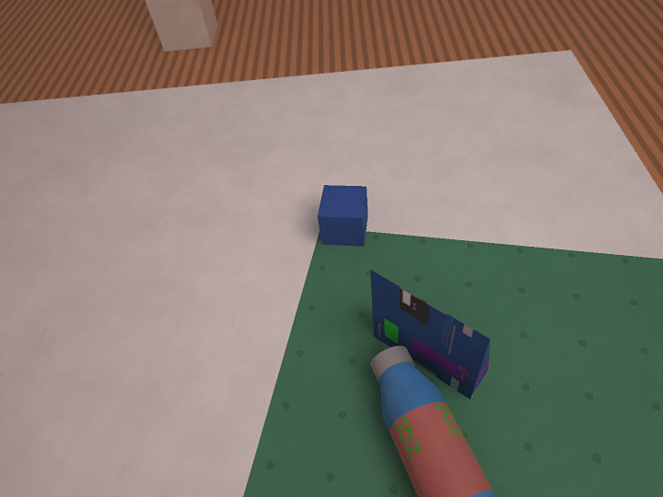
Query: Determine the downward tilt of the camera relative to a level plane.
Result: 51 deg.
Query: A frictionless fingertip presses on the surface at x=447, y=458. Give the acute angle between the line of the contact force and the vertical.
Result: 4 deg.
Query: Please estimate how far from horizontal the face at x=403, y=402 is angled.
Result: 23 deg.
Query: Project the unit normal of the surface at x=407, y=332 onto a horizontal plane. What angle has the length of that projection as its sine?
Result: 90 deg.
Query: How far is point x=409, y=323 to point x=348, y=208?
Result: 0.14 m.
